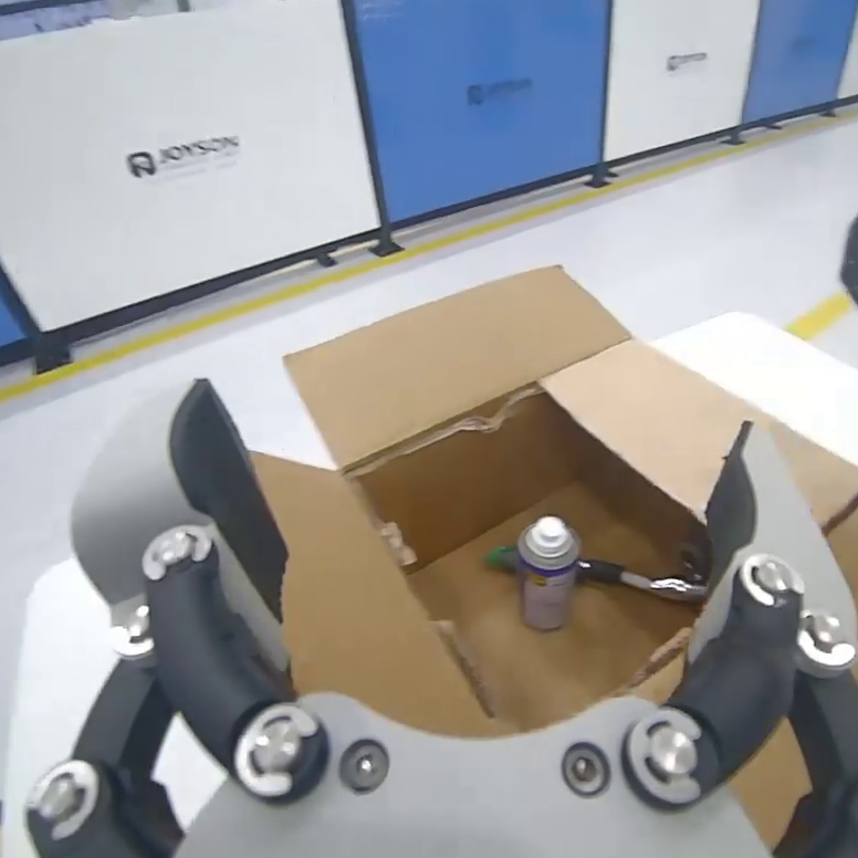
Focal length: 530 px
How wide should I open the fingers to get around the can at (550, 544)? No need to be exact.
It measures about 43 millimeters.
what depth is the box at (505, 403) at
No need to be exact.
453 millimeters or so.
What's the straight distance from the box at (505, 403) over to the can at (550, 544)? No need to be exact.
Around 125 millimeters, point to point.
